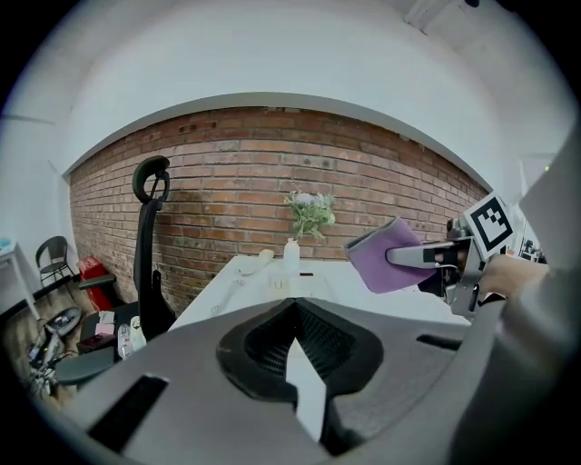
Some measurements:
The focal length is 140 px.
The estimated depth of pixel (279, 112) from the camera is 50.6 centimetres.
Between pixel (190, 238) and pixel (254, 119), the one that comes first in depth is pixel (254, 119).
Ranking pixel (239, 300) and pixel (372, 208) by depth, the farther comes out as pixel (372, 208).
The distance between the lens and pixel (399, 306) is 32.7 centimetres.
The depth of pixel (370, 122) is 48.1 centimetres.
